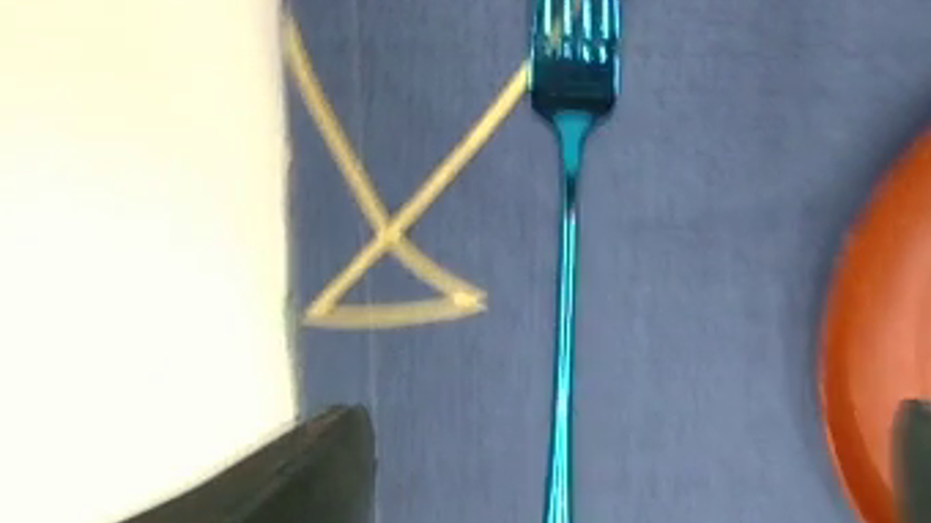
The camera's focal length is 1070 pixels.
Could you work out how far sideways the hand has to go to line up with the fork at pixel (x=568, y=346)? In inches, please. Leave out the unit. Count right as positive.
-0.7

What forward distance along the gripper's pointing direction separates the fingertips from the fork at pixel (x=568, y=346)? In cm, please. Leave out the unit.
10.4

